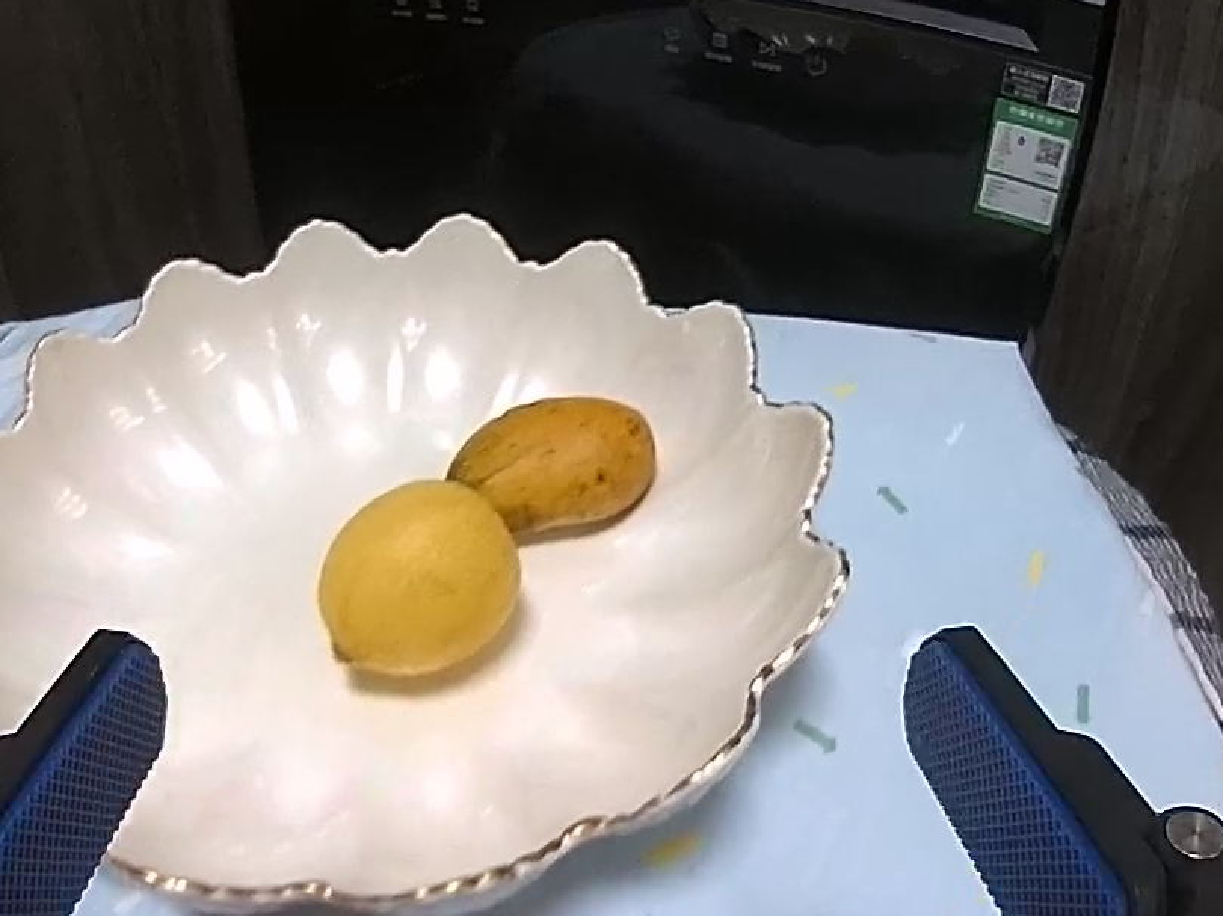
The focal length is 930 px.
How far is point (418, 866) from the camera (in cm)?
21.2
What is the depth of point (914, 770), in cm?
24.6
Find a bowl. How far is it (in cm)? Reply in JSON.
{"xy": [159, 477], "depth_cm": 33.5}
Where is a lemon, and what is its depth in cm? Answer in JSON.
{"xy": [418, 575], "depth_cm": 25.2}
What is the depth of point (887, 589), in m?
0.306
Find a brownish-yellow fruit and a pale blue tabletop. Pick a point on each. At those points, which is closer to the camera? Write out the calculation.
Brownish-yellow fruit: pixel (554, 465), depth ≈ 31.1 cm
Pale blue tabletop: pixel (944, 477), depth ≈ 34.7 cm
Comparison: 31.1 < 34.7
Closer: brownish-yellow fruit
